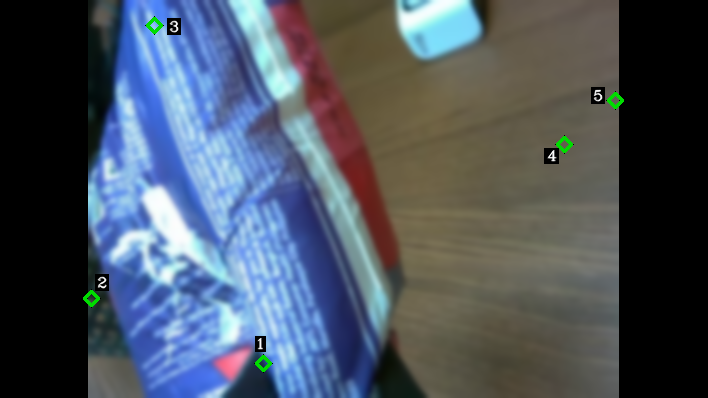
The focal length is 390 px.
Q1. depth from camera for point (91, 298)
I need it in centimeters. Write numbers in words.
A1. forty-seven centimetres

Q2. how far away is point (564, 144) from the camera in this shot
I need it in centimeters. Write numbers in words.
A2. thirty-five centimetres

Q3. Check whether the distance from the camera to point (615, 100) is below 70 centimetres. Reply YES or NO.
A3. YES

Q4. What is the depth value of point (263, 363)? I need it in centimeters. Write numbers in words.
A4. seven centimetres

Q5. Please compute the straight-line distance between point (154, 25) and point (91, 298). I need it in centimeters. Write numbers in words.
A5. fifty-one centimetres

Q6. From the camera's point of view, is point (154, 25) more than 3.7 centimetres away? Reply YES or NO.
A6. YES

